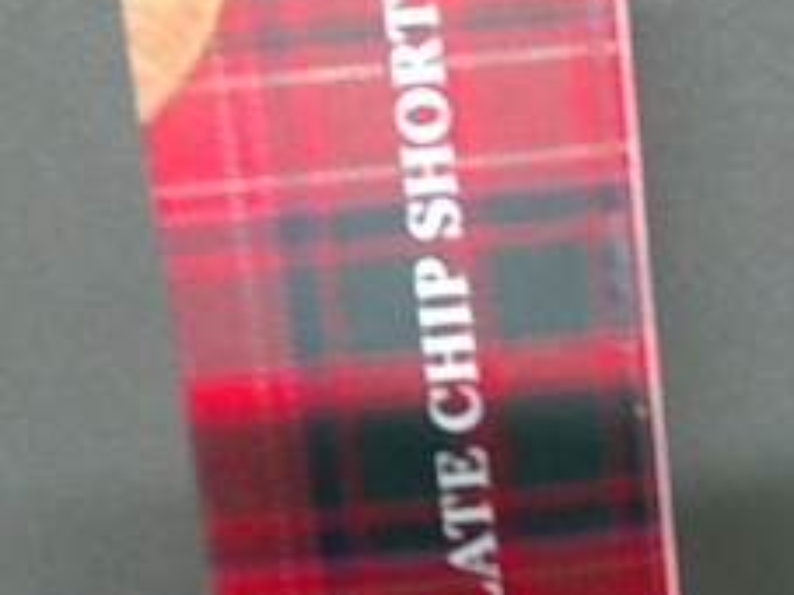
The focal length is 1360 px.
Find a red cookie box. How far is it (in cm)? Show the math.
Pixel: (431, 460)
Opposite edges: (196, 474), (662, 425)
Apparent span = √((662 - 196)² + (474 - 425)²) = 469 px
Actual span ≈ 4.1 cm
Depth = focal length × actual span / apparent span = 1360 × 4.1 / 469 = 11.9 cm
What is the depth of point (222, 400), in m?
0.117
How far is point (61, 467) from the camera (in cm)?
20.0
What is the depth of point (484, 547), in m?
0.119
